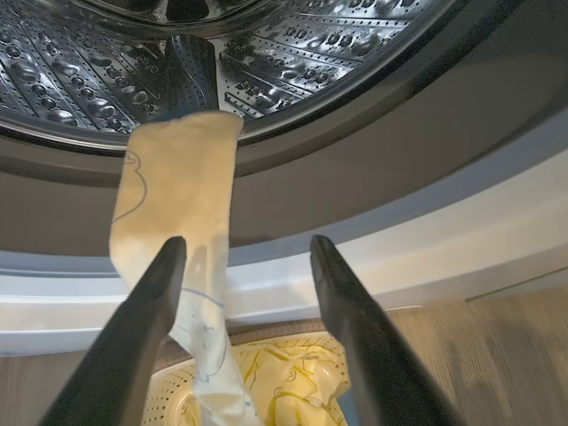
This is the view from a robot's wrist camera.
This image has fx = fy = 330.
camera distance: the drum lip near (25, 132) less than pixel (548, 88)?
no
